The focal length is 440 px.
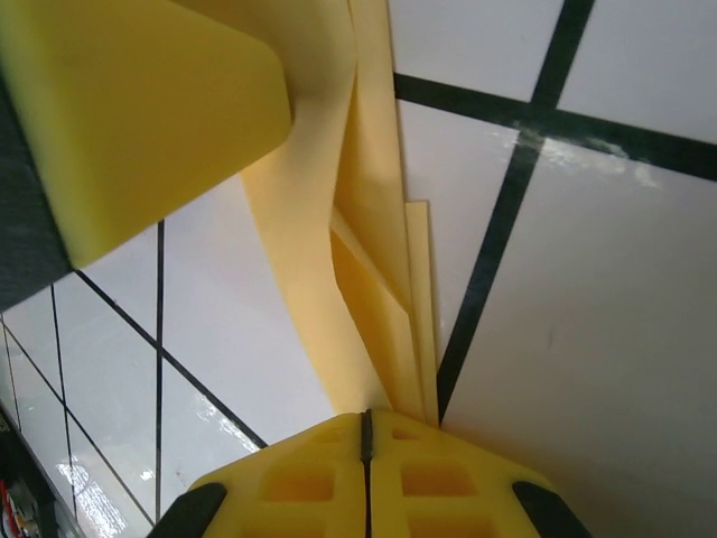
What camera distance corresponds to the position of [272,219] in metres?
0.099

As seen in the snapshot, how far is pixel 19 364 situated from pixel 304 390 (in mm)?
288

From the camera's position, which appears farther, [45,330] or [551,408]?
[45,330]

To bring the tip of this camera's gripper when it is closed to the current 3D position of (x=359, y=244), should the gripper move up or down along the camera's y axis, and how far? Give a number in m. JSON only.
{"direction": "up", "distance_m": 0.040}

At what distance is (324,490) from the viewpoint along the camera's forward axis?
0.233 feet

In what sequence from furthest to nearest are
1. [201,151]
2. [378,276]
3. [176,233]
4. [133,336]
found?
1. [133,336]
2. [176,233]
3. [378,276]
4. [201,151]

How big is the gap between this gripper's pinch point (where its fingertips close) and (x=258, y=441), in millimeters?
49

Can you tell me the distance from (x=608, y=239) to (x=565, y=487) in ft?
0.137

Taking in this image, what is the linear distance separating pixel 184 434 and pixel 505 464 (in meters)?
0.128

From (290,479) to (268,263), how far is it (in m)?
0.052

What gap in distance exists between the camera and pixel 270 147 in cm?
7.2

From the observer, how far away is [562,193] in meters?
0.063

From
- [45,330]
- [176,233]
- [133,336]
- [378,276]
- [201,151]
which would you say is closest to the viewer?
[201,151]

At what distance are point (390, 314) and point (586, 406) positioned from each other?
0.117 ft

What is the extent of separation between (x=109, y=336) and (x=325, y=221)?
0.141 metres

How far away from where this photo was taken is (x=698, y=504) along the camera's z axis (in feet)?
0.199

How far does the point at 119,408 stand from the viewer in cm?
19.5

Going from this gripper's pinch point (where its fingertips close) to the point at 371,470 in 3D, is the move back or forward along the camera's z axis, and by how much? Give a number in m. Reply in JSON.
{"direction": "back", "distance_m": 0.027}

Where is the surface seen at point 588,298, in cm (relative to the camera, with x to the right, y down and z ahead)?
(3.3, 0.4, 6.4)

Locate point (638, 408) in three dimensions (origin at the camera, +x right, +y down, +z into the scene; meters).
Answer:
(0.040, 0.019, 0.063)

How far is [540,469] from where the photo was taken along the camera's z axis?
74 mm

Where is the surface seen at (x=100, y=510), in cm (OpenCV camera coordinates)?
(-14.7, 13.5, 25.0)

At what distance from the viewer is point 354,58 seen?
0.077m

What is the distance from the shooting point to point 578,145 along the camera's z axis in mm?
60

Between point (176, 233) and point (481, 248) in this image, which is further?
point (176, 233)

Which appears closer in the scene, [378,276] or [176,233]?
[378,276]

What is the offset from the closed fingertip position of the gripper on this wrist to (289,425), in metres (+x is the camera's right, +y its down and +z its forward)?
(-0.020, 0.006, 0.024)
